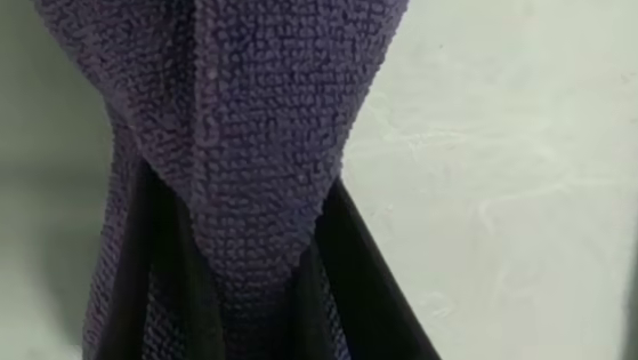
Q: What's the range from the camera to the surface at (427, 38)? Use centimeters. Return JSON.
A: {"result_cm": 15.4}
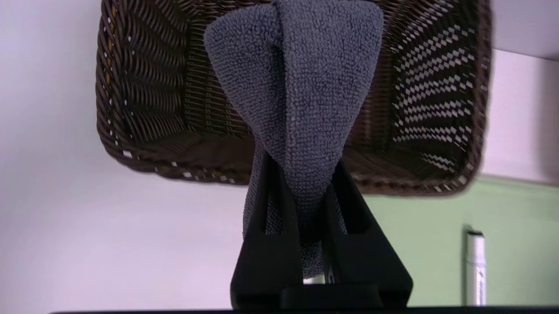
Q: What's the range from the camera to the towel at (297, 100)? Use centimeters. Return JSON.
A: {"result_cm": 9.0}
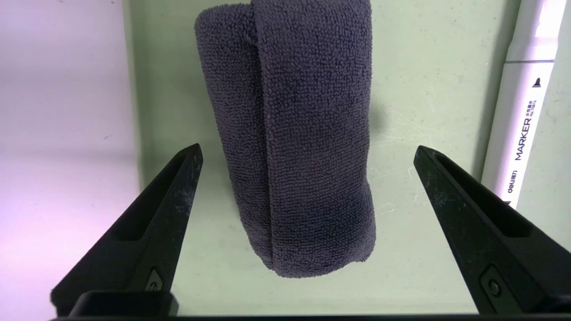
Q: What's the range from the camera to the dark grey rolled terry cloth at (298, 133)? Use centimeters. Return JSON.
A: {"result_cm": 10.2}
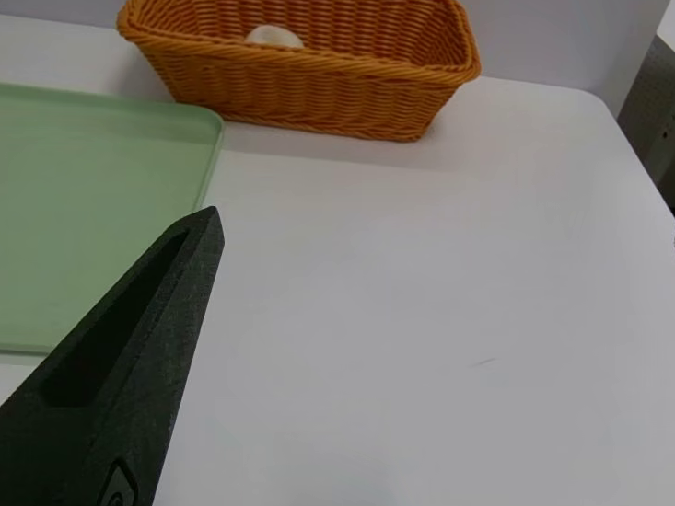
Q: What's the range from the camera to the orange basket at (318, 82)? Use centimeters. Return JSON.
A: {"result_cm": 48.5}
